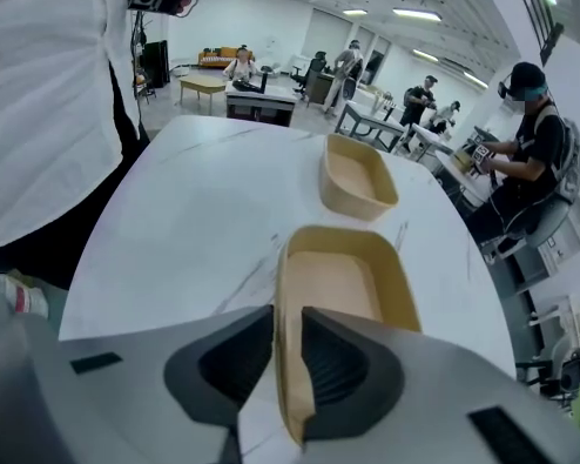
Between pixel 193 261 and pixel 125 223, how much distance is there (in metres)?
0.100

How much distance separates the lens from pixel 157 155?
0.739 ft

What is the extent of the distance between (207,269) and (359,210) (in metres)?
0.210

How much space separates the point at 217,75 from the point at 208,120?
4.744 m

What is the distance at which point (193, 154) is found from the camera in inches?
9.63

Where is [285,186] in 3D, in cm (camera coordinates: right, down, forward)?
(-0.6, -6.8, 25.6)

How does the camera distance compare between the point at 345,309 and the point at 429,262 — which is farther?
the point at 429,262

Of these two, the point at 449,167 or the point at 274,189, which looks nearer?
the point at 274,189

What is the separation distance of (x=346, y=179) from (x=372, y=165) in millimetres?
79

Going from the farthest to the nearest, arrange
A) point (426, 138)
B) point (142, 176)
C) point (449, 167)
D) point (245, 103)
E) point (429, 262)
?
point (426, 138) > point (245, 103) > point (449, 167) > point (429, 262) > point (142, 176)

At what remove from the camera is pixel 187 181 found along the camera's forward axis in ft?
0.706

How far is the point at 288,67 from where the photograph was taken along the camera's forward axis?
12.246 ft

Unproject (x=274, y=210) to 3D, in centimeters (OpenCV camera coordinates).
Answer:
(-2.1, -2.7, 22.7)

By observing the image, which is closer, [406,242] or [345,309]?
[345,309]

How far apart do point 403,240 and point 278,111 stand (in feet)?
5.842

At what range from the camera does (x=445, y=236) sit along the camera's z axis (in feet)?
0.990

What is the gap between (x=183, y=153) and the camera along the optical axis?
0.241 metres

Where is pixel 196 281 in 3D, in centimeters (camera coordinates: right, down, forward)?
(-9.0, 4.9, 15.9)

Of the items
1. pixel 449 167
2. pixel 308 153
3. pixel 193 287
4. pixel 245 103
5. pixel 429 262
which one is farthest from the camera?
pixel 245 103

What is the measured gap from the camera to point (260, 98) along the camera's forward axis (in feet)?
3.938

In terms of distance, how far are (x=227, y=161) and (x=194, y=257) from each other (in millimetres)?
161

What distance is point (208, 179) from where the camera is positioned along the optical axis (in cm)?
22.6

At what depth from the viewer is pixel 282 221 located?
22.2 cm
